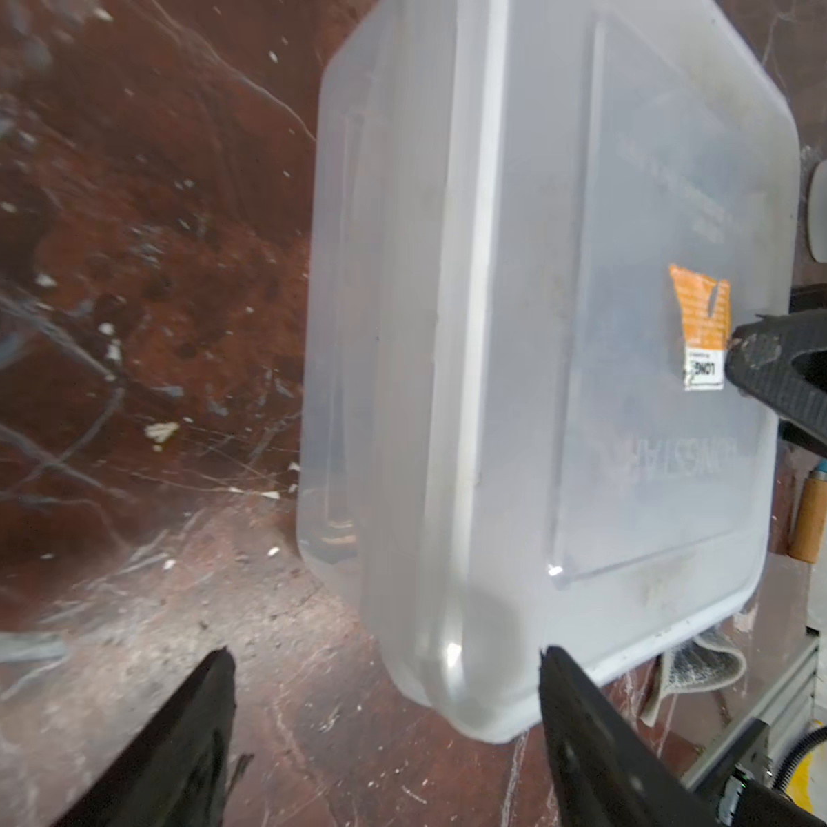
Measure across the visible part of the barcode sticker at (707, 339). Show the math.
True size ≈ 3.3 cm
Edge pixels: (699, 273), (713, 389)
Size in pixels = sqrt((713 - 699)^2 + (389 - 273)^2) = 117 px
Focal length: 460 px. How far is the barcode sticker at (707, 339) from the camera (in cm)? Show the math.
Distance = focal length * true size / size in pixels = 460 * 3.3 / 117 = 13.0 cm
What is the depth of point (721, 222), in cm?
14.3
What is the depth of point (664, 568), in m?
0.137
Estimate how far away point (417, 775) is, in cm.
19.5
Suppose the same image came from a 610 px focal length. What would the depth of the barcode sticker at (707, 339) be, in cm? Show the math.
Distance = focal length * true size / size in pixels = 610 * 3.3 / 117 = 17.2 cm
